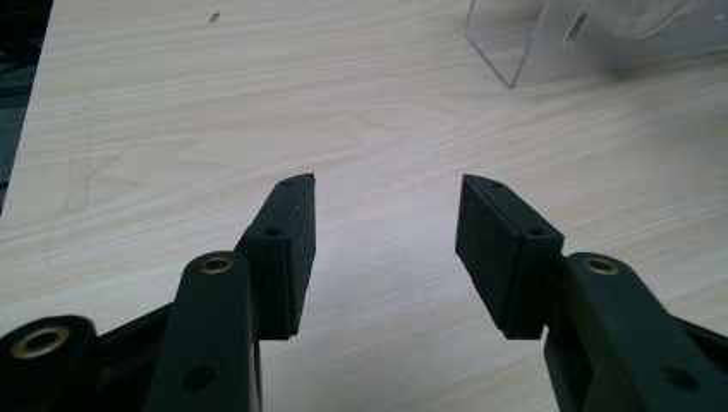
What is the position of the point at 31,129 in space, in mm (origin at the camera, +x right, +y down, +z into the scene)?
(-183, -42, 204)

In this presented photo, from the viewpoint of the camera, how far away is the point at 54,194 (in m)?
0.180

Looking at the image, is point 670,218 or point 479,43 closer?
point 670,218

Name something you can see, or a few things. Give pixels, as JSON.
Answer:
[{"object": "clear plastic stand", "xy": [548, 43]}]

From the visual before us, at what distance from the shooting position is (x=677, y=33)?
0.242 meters

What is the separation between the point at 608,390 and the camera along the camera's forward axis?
0.178 feet

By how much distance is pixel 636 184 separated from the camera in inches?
7.82

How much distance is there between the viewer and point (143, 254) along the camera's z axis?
164mm

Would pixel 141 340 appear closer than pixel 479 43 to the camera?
Yes

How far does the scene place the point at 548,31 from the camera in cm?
20.5

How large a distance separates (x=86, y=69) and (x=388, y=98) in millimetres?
192

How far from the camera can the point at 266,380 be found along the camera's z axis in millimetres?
139

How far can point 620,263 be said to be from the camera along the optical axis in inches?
2.89

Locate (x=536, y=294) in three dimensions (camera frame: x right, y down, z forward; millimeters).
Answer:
(38, 20, 82)

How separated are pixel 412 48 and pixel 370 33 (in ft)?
0.112

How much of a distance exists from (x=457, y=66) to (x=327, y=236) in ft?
0.506

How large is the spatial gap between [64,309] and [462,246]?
0.159m

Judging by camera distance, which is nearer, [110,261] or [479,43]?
[110,261]
